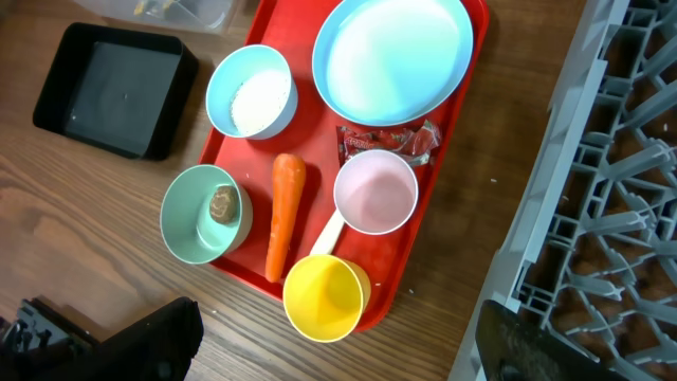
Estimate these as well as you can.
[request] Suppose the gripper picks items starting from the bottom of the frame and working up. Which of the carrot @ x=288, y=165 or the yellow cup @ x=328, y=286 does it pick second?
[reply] the carrot
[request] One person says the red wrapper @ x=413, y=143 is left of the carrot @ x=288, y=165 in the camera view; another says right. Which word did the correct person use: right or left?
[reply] right
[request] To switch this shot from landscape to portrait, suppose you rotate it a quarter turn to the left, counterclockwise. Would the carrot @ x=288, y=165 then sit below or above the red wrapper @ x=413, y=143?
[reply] below
